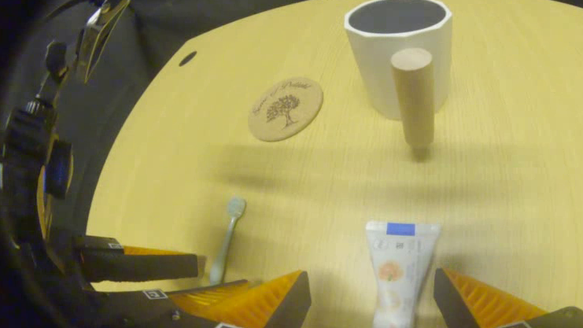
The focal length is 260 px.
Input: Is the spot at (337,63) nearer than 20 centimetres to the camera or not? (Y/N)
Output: N
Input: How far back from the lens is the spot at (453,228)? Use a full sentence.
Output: The spot at (453,228) is at a depth of 13.7 centimetres.
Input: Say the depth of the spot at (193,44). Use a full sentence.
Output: The distance from the camera to the spot at (193,44) is 57.3 centimetres.
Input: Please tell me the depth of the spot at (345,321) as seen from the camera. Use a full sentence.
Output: The spot at (345,321) sits 14.3 centimetres from the camera.
